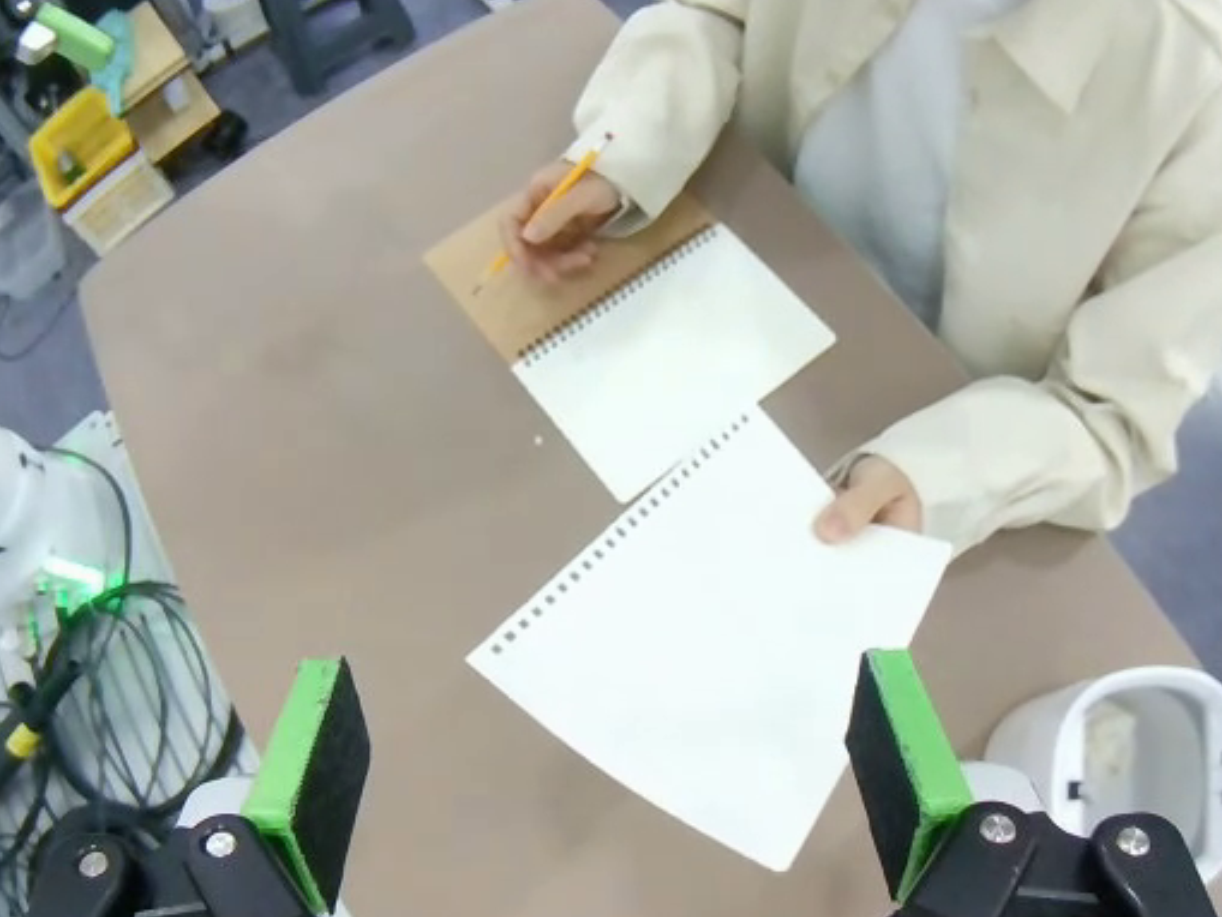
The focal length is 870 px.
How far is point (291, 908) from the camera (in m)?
0.08
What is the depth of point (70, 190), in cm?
154.6
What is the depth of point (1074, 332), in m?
0.56
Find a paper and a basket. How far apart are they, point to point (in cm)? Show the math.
Paper: at (707, 330), depth: about 66.0 cm
Basket: at (135, 190), depth: about 167.0 cm
Gap across the image: about 139.3 cm
Depth gap = 167.0 - 66.0 = 101.0 cm
Straight-line distance = sqrt(gap across the image^2 + depth gap^2) = sqrt(139.3^2 + 101.0^2) = 172.1 cm
